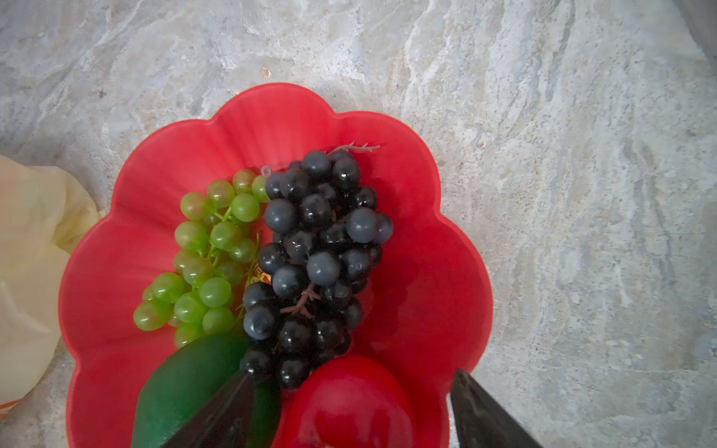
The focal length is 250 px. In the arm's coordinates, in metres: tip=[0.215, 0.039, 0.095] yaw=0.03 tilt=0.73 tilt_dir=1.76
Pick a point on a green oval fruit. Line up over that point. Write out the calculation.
Green oval fruit: pixel (182, 387)
Spot straight below the gripper: (365, 347)
Offset right in the image ≈ -0.081 m
Offset up in the image ≈ -0.011 m
Image right, in the arm's axes = (cos(yaw), sin(yaw)) = (cos(0.03), sin(0.03)) = (1.000, 0.030)
Image up, in the arm's axes = (-sin(yaw), cos(yaw)) = (-0.030, 1.000)
Move = offset right × image right + offset up × image up = -0.081 × (1.000, 0.030) + (-0.011) × (-0.030, 1.000) = (-0.081, -0.013) m
New position = tip + move = (0.215, 0.039) + (-0.081, -0.013) = (0.134, 0.026) m
Length of the move = √((-0.081)² + (-0.013)²) = 0.082 m
Lined up to begin with (within 0.02 m)? 0.082 ≥ 0.02, so no
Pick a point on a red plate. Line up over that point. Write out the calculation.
Red plate: pixel (272, 116)
Spot straight below the gripper: (365, 347)
Offset right in the image ≈ -0.063 m
Offset up in the image ≈ 0.146 m
Image right, in the arm's axes = (cos(yaw), sin(yaw)) = (cos(0.03), sin(0.03)) = (1.000, 0.030)
Image up, in the arm's axes = (-sin(yaw), cos(yaw)) = (-0.030, 1.000)
Move = offset right × image right + offset up × image up = -0.063 × (1.000, 0.030) + 0.146 × (-0.030, 1.000) = (-0.067, 0.144) m
New position = tip + move = (0.215, 0.039) + (-0.067, 0.144) = (0.148, 0.183) m
Length of the move = √((-0.067)² + 0.144²) = 0.159 m
Lined up to begin with (within 0.02 m)? 0.159 ≥ 0.02, so no
